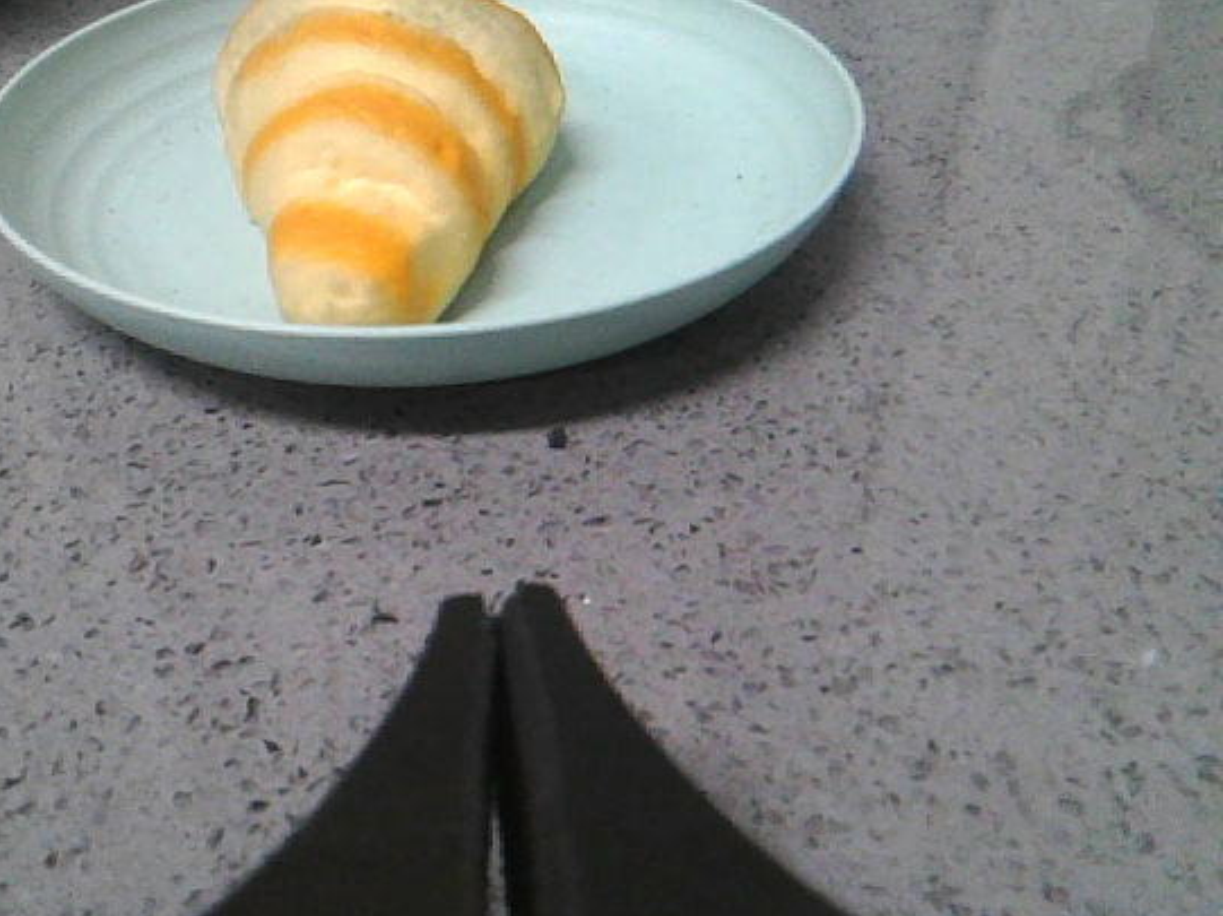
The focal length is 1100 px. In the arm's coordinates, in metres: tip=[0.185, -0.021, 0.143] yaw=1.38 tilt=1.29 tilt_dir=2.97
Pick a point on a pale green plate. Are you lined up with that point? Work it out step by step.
Pale green plate: pixel (729, 150)
Spot straight below the gripper: (532, 865)
Offset right in the picture ≈ 0.057 m
Offset up in the picture ≈ 0.185 m
Picture right, in the arm's axes = (cos(yaw), sin(yaw)) = (cos(1.38), sin(1.38)) = (0.190, 0.982)
Picture up, in the arm's axes = (-sin(yaw), cos(yaw)) = (-0.982, 0.190)
Move = offset right × picture right + offset up × picture up = 0.057 × (0.190, 0.982) + 0.185 × (-0.982, 0.190) = (-0.171, 0.091) m
Target = tip + move = (0.185, -0.021) + (-0.171, 0.091) = (0.014, 0.070) m
Distance to move = √((-0.171)² + 0.091²) = 0.194 m
Lined up (within 0.02 m)? 0.194 ≥ 0.02, so no
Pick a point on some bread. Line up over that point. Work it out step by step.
Bread: pixel (380, 130)
Spot straight below the gripper: (532, 865)
Offset right in the picture ≈ -0.024 m
Offset up in the picture ≈ 0.134 m
Picture right, in the arm's axes = (cos(yaw), sin(yaw)) = (cos(1.38), sin(1.38)) = (0.190, 0.982)
Picture up, in the arm's axes = (-sin(yaw), cos(yaw)) = (-0.982, 0.190)
Move = offset right × picture right + offset up × picture up = -0.024 × (0.190, 0.982) + 0.134 × (-0.982, 0.190) = (-0.136, 0.002) m
Target = tip + move = (0.185, -0.021) + (-0.136, 0.002) = (0.049, -0.019) m
Distance to move = √((-0.136)² + 0.002²) = 0.136 m
Lined up before the move (within 0.02 m)? 0.136 ≥ 0.02, so no
